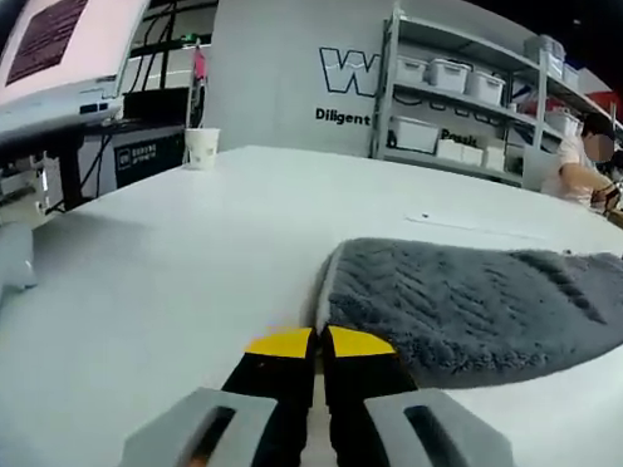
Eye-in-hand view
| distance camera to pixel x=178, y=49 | 2.631 metres |
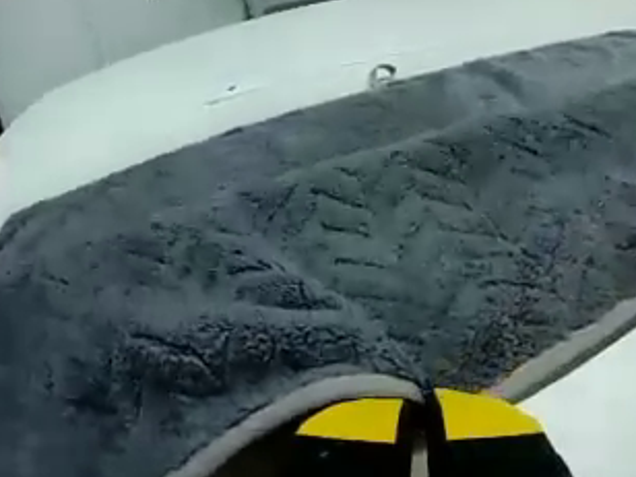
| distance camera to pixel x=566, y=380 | 0.116 metres |
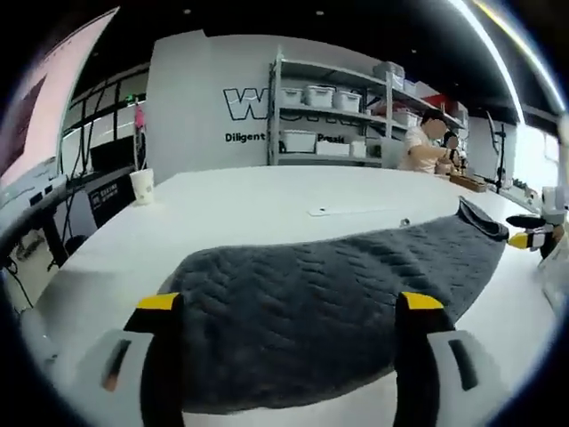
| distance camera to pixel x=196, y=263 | 0.170 metres |
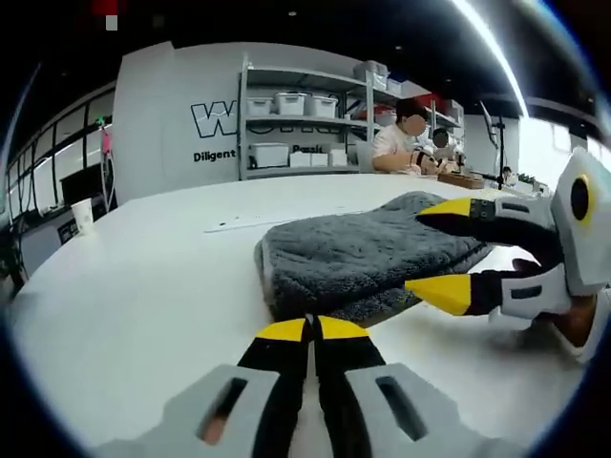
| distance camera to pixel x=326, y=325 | 0.096 metres |
